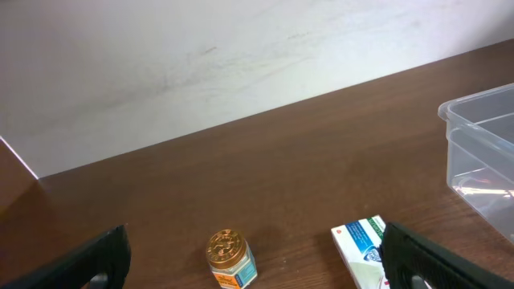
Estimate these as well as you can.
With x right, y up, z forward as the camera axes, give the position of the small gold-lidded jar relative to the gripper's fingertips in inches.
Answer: -0.9, -2.8, 5.5
